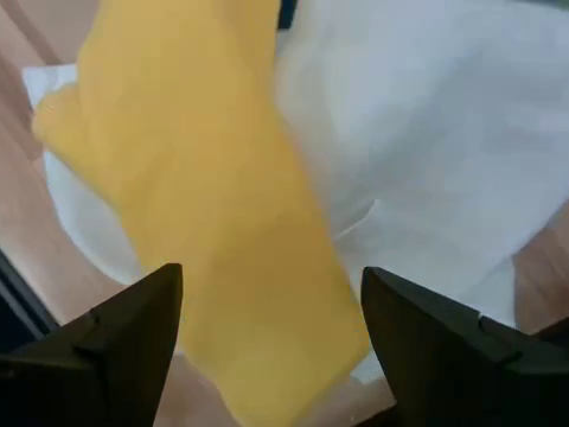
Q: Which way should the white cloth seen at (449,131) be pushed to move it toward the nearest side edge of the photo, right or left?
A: Right
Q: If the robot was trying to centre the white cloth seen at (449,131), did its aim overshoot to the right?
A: No
